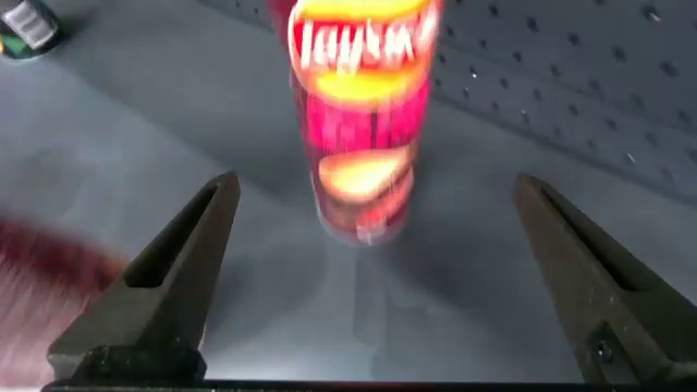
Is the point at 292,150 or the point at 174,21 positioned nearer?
the point at 292,150

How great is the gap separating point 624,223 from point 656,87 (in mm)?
91

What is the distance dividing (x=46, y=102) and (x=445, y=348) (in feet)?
1.305

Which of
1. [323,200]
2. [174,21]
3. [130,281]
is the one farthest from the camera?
[174,21]

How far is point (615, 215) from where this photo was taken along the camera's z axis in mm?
250

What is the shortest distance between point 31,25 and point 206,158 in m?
0.225

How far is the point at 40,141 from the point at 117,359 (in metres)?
0.340

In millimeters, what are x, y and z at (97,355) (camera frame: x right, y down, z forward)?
(-43, 28, 62)

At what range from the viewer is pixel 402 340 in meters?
0.216

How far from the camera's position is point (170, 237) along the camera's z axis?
90mm

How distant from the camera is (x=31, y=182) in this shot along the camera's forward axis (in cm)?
28.7

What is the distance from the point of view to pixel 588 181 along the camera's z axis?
26.3 cm

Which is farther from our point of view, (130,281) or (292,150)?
(292,150)

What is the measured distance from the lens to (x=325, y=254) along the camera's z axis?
0.245 metres

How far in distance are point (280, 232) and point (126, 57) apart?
26.0 cm

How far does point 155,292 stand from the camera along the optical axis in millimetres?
76

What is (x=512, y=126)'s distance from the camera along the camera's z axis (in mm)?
286

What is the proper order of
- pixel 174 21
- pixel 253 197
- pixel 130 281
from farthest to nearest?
1. pixel 174 21
2. pixel 253 197
3. pixel 130 281

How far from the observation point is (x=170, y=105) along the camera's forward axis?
1.055 feet

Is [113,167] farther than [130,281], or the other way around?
[113,167]

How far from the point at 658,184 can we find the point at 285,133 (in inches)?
10.94

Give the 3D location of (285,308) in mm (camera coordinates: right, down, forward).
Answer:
(-39, 72, 229)

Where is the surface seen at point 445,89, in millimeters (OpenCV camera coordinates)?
(82, -88, 296)
